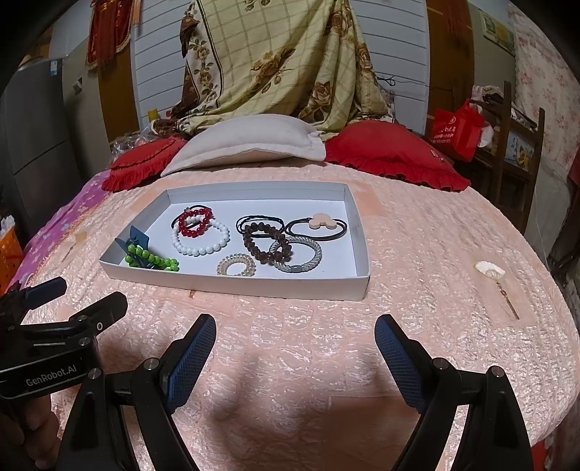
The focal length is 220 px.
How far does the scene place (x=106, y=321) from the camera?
0.097 metres

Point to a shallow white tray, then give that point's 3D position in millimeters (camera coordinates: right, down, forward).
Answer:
[254,288], at (-36, 30, 208)

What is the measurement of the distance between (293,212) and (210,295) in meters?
0.177

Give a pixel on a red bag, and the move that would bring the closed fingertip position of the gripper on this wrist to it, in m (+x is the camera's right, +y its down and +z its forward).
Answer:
[455,132], offset (0.788, -0.638, 0.609)

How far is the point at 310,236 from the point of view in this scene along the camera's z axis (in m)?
0.281

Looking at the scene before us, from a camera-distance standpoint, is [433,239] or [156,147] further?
[156,147]

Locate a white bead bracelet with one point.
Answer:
[201, 241]

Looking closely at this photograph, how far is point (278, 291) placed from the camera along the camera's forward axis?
20.7 centimetres

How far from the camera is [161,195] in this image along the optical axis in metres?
0.361

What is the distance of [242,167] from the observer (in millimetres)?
502

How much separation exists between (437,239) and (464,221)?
0.115 meters

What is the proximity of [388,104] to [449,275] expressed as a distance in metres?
1.157

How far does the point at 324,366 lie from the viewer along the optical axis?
6.28 inches

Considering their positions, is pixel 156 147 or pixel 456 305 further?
pixel 156 147

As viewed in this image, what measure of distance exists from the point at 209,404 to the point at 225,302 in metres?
0.102

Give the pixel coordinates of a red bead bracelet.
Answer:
(192,221)

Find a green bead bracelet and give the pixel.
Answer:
[150,258]

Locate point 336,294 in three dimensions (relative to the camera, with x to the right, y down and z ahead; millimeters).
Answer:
(42, 35, 204)

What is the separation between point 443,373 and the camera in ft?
0.198

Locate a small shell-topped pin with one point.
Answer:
(491, 274)

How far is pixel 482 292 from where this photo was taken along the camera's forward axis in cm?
19.5

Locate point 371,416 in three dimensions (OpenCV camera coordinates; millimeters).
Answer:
(57, 115, 124)

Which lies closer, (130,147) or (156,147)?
(156,147)
